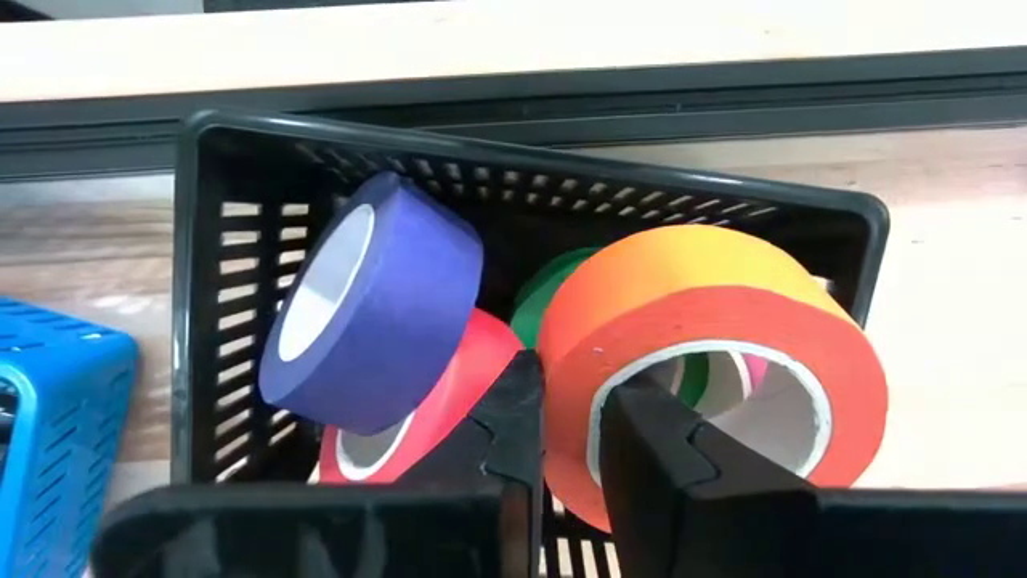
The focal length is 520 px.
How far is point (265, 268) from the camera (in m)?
0.142
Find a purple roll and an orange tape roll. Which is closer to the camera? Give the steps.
Purple roll: pixel (379, 302), depth ≈ 10.6 cm
Orange tape roll: pixel (690, 289), depth ≈ 8.2 cm
Depths: 8.2 < 10.6
Closer: orange tape roll
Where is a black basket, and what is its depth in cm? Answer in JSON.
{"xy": [268, 167], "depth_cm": 13.3}
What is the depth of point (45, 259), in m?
0.164
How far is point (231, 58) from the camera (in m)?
0.145
